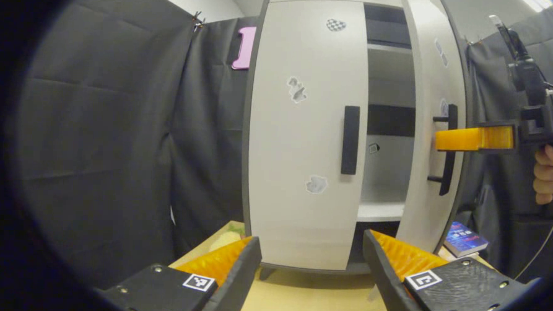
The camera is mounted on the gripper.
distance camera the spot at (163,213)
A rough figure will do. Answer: 88 cm
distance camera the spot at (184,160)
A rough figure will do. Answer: 99 cm
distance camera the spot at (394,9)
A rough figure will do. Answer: 31 cm
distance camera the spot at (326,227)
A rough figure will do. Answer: 43 cm
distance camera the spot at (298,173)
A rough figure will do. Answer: 42 cm
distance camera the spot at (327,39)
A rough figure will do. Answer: 36 cm
